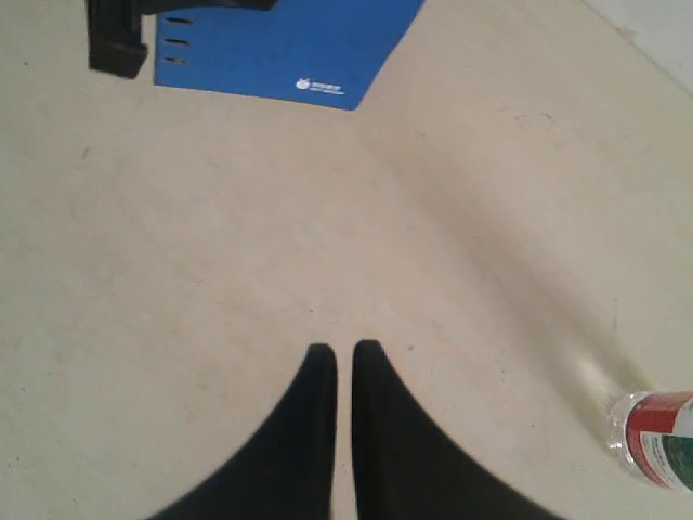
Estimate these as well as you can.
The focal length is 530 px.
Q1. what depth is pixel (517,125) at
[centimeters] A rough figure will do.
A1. approximately 48 centimeters

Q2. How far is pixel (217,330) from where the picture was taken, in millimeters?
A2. approximately 419 millimeters

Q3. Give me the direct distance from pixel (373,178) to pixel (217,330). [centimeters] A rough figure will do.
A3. approximately 18 centimeters

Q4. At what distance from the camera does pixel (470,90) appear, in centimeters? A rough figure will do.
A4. approximately 49 centimeters

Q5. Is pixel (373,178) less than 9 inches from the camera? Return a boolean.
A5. false

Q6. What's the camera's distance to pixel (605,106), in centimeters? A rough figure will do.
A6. approximately 49 centimeters

